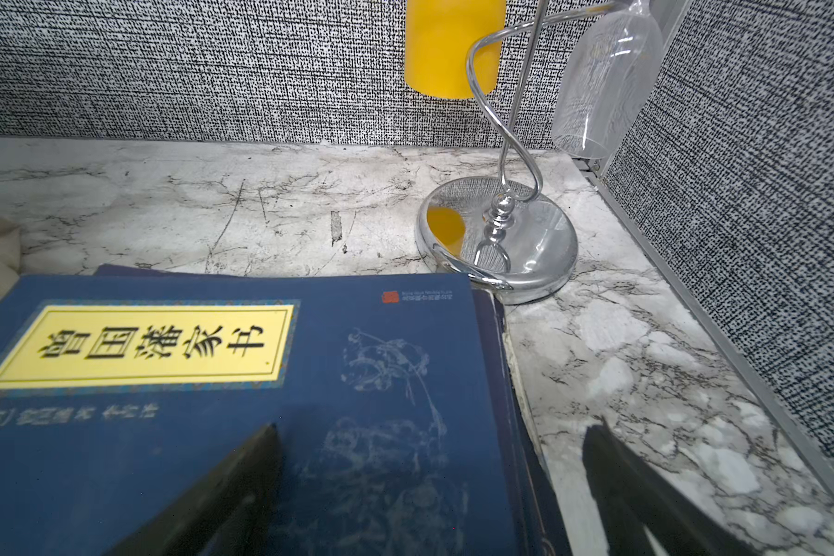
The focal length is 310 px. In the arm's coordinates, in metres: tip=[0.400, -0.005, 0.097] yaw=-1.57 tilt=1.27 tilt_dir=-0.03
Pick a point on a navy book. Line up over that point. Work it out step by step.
Navy book: at (146, 369)
Spot straight below the gripper: (433, 460)
Error right in the picture ~ -0.104 m
Error up in the picture ~ 0.024 m
Picture right, in the arm's axes = (cos(yaw), sin(yaw)) = (cos(-1.57), sin(-1.57)) = (0.001, -1.000)
Picture up, in the arm's axes = (-sin(yaw), cos(yaw)) = (1.000, 0.001)
Move = error right * picture right + error up * picture up = -0.104 * (0.001, -1.000) + 0.024 * (1.000, 0.001) = (0.024, 0.104) m
New position = tip + move = (0.400, -0.005) + (0.024, 0.104) = (0.424, 0.099) m
Length of the move = sqrt(0.024**2 + 0.104**2) = 0.107 m
Already lined up (within 0.02 m)? 0.107 >= 0.02, so no
